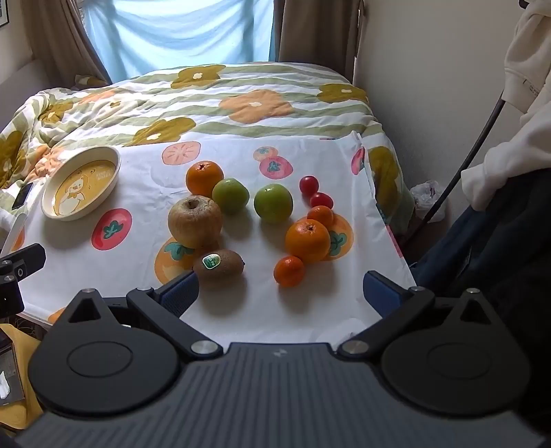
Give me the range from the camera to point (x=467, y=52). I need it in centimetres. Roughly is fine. about 50 cm
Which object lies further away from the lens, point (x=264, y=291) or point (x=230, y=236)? point (x=230, y=236)
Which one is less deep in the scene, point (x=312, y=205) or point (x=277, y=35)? point (x=312, y=205)
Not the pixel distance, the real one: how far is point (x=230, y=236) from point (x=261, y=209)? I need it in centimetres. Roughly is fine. about 6 cm
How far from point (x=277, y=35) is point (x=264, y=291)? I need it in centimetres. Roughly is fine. about 152 cm
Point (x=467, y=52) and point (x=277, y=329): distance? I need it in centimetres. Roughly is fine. about 88 cm
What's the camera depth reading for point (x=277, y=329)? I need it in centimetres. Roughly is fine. about 27 cm
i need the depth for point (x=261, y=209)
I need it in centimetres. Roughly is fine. about 35 cm
